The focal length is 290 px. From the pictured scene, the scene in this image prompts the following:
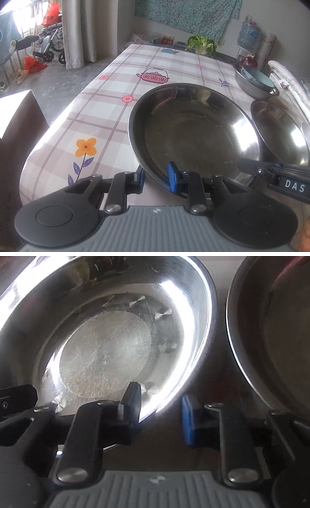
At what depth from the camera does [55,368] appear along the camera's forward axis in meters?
0.212

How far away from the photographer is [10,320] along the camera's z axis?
0.210 meters

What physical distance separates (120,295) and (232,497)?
19.6cm

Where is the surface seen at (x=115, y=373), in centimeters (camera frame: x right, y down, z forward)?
(-2.7, -0.5, 19.2)

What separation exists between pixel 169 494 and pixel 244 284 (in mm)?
158

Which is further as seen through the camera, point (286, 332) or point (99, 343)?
point (99, 343)

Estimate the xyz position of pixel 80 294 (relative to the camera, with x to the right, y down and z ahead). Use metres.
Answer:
(-0.063, -0.071, 0.229)

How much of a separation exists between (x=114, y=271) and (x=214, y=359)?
0.111 meters

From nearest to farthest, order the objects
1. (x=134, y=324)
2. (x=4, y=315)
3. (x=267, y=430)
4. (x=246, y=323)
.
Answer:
(x=267, y=430) → (x=246, y=323) → (x=134, y=324) → (x=4, y=315)

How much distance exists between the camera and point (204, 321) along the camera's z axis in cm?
17.2

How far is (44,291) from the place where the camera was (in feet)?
0.724

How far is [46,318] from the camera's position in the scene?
225mm

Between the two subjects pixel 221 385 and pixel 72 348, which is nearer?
pixel 221 385

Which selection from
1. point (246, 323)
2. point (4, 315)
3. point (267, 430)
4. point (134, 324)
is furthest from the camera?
point (4, 315)

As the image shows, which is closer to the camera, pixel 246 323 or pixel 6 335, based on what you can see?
pixel 246 323

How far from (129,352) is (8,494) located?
151 mm

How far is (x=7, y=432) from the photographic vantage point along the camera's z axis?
0.258ft

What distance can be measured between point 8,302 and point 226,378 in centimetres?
30.2

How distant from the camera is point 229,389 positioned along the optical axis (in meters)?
0.179

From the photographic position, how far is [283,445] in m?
0.071

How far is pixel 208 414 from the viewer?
99mm

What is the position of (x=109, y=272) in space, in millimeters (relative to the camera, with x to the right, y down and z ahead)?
(-38, -88, 222)

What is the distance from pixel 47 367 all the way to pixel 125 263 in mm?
104
